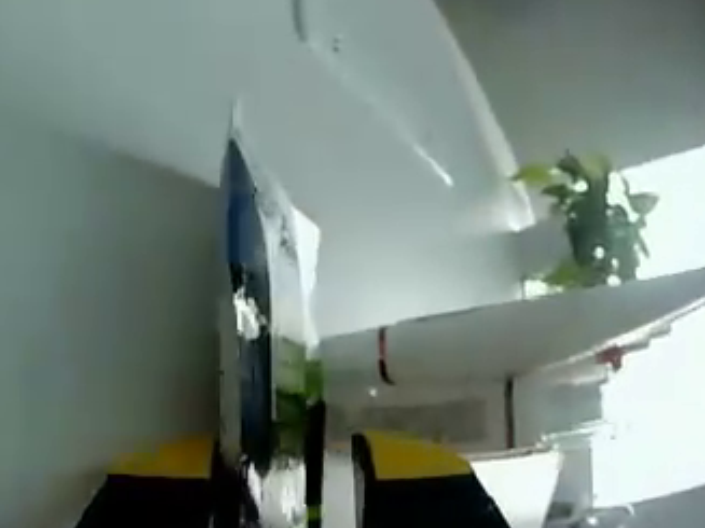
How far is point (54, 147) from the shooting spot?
0.346 ft

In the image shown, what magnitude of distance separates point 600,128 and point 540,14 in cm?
81.2

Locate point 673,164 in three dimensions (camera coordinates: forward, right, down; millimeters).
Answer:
(2024, 1793, -492)

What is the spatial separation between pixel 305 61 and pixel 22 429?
0.800 ft

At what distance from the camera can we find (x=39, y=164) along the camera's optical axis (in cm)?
10.1

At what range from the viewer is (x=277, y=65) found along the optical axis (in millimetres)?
226

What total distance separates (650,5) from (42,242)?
3.136 metres

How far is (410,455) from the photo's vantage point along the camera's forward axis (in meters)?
0.098

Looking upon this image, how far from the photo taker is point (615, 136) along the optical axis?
2.176 meters

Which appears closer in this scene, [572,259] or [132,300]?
[132,300]

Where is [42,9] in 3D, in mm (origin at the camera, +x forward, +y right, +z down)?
(102, -96, -79)

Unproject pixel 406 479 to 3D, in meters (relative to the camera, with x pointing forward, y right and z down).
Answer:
(0.088, 0.012, 0.045)

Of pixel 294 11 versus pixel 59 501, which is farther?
pixel 294 11

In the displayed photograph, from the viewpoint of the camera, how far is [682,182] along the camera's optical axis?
199.7 centimetres

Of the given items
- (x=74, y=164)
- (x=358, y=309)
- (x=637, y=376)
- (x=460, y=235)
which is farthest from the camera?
(x=637, y=376)

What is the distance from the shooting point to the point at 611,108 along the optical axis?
2.180 metres

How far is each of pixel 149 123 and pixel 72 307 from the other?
0.231 feet

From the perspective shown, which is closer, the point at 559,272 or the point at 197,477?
the point at 197,477

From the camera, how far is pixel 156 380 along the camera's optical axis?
0.409 ft

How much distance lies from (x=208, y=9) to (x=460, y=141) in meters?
0.533

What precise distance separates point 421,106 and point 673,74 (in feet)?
8.193

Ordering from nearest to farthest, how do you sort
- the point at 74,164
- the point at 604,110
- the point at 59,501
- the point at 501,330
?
the point at 59,501, the point at 74,164, the point at 501,330, the point at 604,110

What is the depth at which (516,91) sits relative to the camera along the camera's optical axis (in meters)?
2.438
